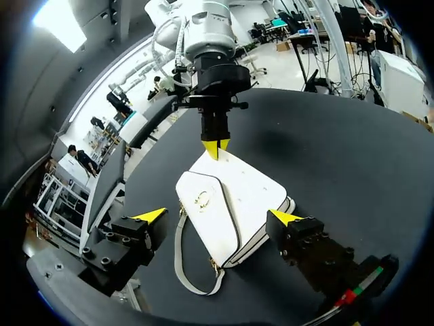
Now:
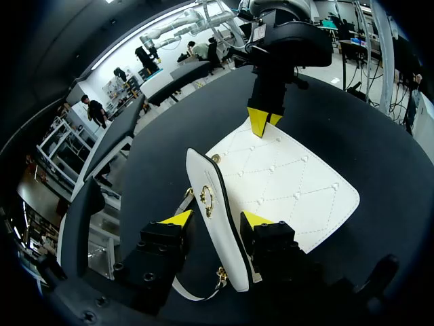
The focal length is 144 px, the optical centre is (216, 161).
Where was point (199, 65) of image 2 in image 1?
[168, 101]
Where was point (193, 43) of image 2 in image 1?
[159, 78]
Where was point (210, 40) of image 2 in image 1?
[173, 71]
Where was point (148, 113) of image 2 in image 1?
[132, 156]
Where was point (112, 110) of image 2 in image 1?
[98, 159]
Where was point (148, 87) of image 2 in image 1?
[126, 133]
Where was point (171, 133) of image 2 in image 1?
[156, 172]
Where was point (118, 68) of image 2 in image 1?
[94, 118]
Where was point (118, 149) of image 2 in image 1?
[113, 197]
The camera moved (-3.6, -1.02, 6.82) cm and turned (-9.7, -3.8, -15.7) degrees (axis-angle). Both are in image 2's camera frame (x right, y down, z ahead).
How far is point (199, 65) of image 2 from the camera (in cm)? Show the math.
In image 1: (168, 101)
Lens distortion: too large to triangulate
Depth ≈ 118.3 cm
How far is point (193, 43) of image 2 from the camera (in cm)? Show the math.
In image 1: (159, 78)
Lens distortion: too large to triangulate
Depth ≈ 331.0 cm
